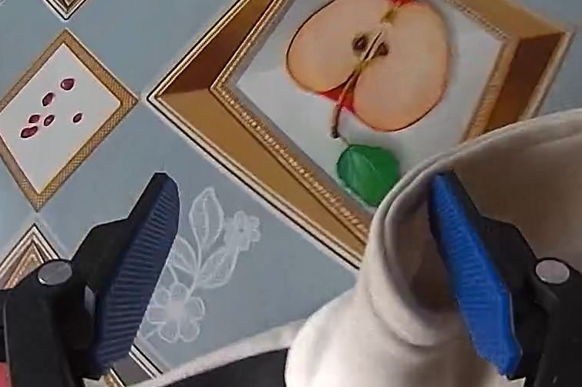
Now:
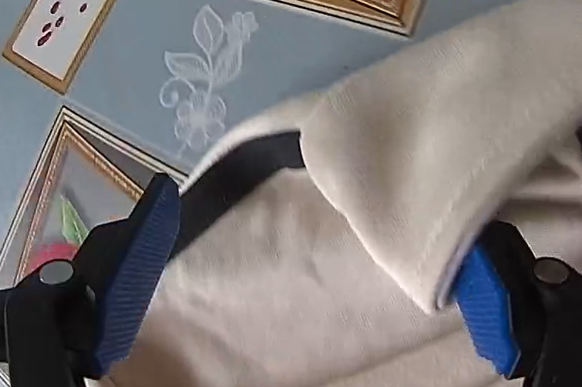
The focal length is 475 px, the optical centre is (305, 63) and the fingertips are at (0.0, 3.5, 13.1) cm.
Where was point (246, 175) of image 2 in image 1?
out of view
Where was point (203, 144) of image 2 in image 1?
[173, 342]
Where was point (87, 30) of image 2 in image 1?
[76, 148]
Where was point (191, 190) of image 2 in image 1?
out of view
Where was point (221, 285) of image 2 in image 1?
out of view
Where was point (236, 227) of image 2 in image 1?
out of view
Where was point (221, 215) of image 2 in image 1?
out of view
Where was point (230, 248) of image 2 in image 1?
out of view
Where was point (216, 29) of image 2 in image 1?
[214, 221]
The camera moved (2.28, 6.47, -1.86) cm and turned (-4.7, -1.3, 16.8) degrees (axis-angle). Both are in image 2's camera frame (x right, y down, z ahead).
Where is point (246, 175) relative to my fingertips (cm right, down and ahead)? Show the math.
Same point in image 1: out of view, so can't triangulate
Estimated depth ≈ 15.1 cm
Right of the camera = (x - centre x) · depth / focal length = (246 - 305) · 15.1 / 475 = -1.9 cm
Down from the camera = (y - centre y) · depth / focal length = (175 - 63) · 15.1 / 475 = 3.6 cm
Offset = (right, down, depth) - fingertips = (-1.9, 3.6, 15.1) - (0.0, 3.5, 13.1) = (-1.9, 0.1, 2.0) cm
Between the fingers? no
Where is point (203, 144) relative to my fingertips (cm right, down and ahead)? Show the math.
Same point in image 1: (173, 342)
Lens distortion: too large to triangulate
Estimated depth ≈ 17.0 cm
Right of the camera = (x - centre x) · depth / focal length = (203 - 305) · 17.0 / 475 = -3.7 cm
Down from the camera = (y - centre y) · depth / focal length = (144 - 63) · 17.0 / 475 = 2.9 cm
Offset = (right, down, depth) - fingertips = (-3.7, 2.9, 17.0) - (0.0, 3.5, 13.1) = (-3.7, -0.6, 3.9) cm
Between the fingers? no
